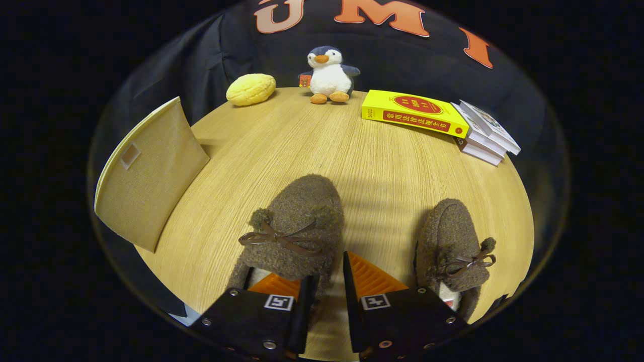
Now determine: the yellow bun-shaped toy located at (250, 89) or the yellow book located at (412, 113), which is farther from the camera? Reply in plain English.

the yellow bun-shaped toy

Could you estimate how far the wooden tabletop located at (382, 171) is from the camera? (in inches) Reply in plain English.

Its depth is about 9.9 inches.

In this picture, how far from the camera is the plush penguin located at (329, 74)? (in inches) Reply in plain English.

Estimated at 14.0 inches.

